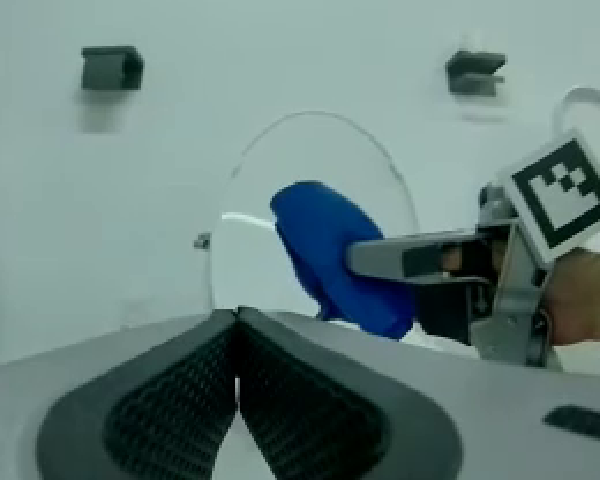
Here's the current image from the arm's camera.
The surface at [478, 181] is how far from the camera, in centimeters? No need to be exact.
Around 98 cm.

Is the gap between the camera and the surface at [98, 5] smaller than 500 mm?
nope

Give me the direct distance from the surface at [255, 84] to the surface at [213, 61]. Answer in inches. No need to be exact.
About 6 in.

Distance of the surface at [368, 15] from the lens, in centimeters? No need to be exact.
I'd estimate 95 cm.

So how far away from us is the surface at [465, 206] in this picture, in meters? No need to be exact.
0.98 m from the camera.

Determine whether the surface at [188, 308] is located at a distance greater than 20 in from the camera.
yep

